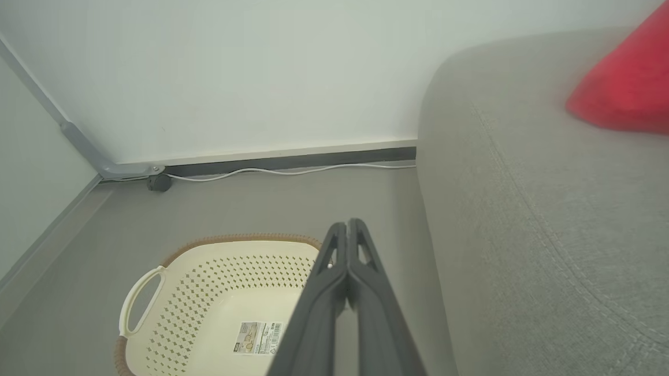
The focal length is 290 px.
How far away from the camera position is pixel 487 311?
0.795 ft

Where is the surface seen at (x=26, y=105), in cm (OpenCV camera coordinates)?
(-77.4, -20.7, 70.8)

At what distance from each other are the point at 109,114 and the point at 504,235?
38.90 inches

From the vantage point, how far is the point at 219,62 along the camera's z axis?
2.255 ft

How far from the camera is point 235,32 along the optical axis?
2.099 ft

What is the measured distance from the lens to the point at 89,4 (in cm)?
61.3

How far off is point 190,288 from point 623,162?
606 millimetres

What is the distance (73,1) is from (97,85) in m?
0.199

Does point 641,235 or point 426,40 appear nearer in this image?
point 641,235

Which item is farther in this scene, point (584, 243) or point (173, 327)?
point (173, 327)

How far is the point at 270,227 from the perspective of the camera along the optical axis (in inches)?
27.81

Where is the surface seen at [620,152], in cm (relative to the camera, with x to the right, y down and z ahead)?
(22.8, -2.9, 21.5)

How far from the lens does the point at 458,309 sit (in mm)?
315

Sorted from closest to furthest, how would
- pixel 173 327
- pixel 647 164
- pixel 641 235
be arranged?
pixel 641 235, pixel 647 164, pixel 173 327

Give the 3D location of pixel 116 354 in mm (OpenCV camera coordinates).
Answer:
(-290, 221, 363)

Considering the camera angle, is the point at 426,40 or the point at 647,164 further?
the point at 426,40

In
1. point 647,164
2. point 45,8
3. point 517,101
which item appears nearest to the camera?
point 647,164

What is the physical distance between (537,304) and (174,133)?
0.919 m

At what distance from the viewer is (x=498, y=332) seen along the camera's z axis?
225 mm

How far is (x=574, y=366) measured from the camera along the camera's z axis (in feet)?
0.543

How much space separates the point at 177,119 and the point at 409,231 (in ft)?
2.255

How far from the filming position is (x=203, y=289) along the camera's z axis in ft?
1.748

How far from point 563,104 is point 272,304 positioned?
1.768 feet
